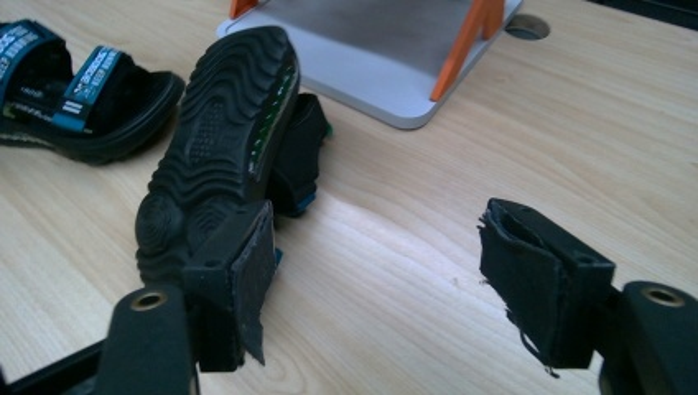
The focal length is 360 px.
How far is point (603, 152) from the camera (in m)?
0.279
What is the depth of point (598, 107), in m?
0.306
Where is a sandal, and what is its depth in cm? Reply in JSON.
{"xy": [88, 114], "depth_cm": 24.7}
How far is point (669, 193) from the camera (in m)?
0.257
